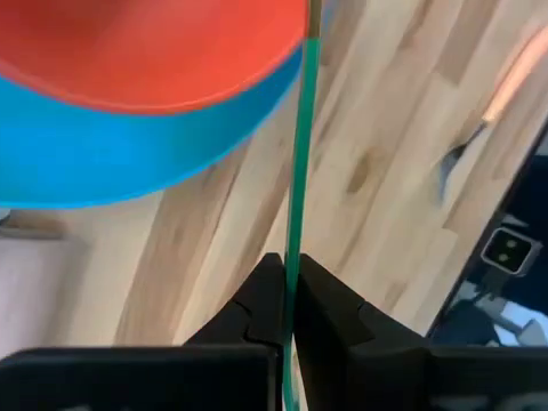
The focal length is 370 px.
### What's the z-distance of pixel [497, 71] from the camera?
0.350 m.

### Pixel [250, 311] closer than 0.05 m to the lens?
Nope.

